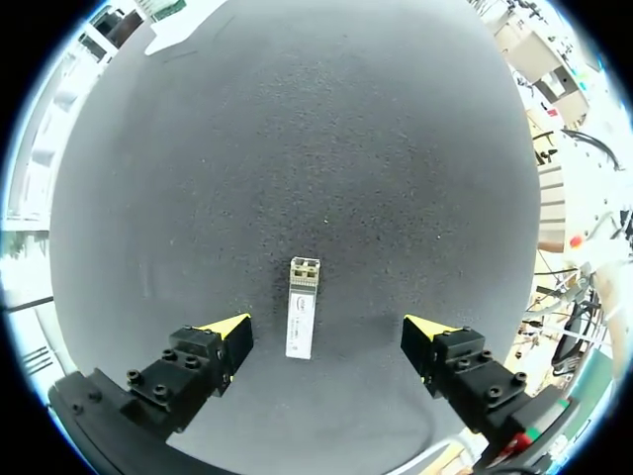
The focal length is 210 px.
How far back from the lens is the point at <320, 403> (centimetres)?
about 10.9 centimetres
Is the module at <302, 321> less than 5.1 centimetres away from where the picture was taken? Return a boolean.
false
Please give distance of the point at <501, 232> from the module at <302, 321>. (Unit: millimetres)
about 149 millimetres
